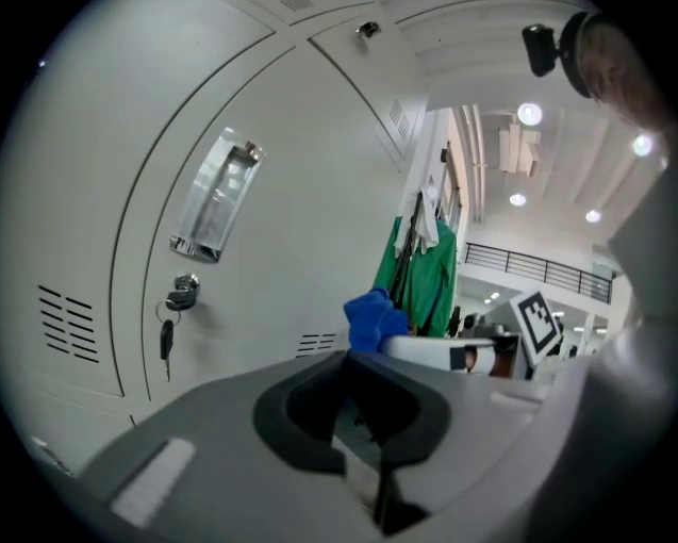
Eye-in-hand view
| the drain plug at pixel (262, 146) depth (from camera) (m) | not found |
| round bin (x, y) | round bin not found |
